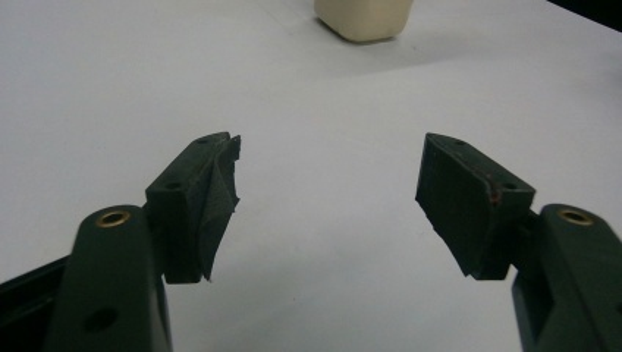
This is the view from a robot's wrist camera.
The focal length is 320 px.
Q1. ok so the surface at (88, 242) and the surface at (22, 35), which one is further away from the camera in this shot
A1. the surface at (22, 35)

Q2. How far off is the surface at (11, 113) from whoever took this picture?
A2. 18.6 cm

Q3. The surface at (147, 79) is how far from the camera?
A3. 22.8 cm

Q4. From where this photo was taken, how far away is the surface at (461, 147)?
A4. 9.7 cm

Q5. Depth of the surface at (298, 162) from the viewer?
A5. 19.5 cm

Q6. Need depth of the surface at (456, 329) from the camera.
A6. 13.9 cm

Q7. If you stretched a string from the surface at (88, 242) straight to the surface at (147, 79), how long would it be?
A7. 19.7 cm

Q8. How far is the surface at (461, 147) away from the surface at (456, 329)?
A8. 8.9 cm

